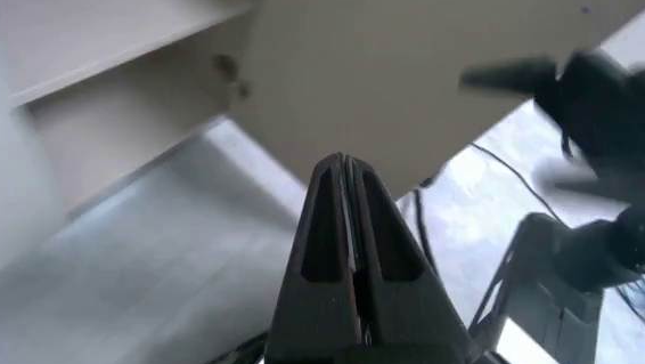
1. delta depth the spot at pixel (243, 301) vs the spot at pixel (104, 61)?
33.6 cm
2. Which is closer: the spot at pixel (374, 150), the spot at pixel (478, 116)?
The spot at pixel (478, 116)
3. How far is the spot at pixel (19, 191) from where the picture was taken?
44.5 cm
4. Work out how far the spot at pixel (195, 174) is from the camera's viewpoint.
83.5 cm
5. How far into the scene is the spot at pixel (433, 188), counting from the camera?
110.9 cm
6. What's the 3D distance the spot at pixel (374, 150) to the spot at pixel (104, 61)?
43.1 cm
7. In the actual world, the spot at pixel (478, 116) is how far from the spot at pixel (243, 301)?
56.8 cm
